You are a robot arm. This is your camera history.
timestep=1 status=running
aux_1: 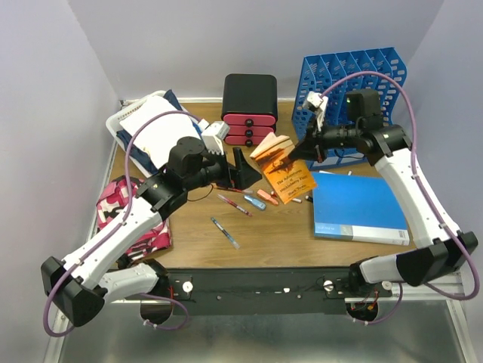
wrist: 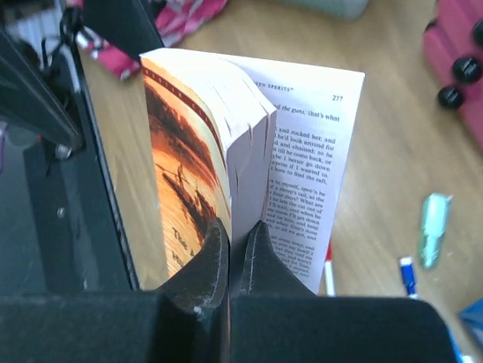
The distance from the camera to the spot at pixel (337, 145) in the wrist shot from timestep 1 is 14.0 cm.
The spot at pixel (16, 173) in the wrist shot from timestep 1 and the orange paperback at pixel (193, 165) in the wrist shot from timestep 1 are 54.4 cm apart.
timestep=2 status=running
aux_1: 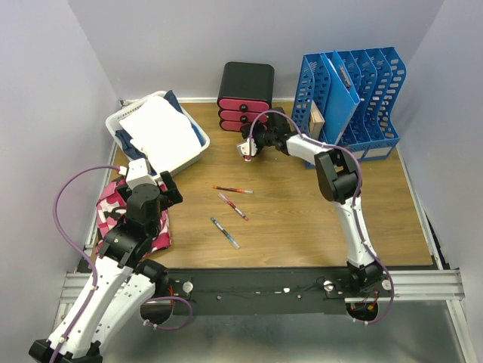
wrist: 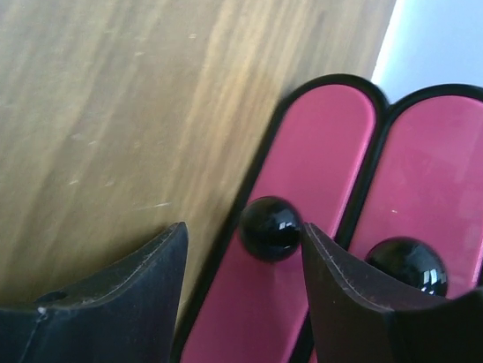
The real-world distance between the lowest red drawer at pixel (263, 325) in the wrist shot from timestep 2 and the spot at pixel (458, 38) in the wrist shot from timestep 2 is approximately 34.5 cm.
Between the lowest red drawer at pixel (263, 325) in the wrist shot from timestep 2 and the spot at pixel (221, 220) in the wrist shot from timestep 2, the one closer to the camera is the lowest red drawer at pixel (263, 325) in the wrist shot from timestep 2.
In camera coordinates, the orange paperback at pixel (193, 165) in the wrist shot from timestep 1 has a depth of 15.4 cm.
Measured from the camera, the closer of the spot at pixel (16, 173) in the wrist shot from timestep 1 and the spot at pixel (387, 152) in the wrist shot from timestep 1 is the spot at pixel (387, 152) in the wrist shot from timestep 1.
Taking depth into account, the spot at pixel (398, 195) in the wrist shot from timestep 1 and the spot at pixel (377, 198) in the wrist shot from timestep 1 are 2.7 cm apart.
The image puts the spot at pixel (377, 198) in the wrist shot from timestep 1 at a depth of 42.2 cm.
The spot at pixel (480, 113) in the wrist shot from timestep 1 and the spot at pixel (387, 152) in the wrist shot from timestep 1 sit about 10.8 cm from each other.
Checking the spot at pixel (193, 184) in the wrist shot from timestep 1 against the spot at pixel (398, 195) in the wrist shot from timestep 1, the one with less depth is the spot at pixel (193, 184) in the wrist shot from timestep 1.
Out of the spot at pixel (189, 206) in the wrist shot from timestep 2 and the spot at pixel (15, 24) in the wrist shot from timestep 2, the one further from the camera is the spot at pixel (189, 206) in the wrist shot from timestep 2.
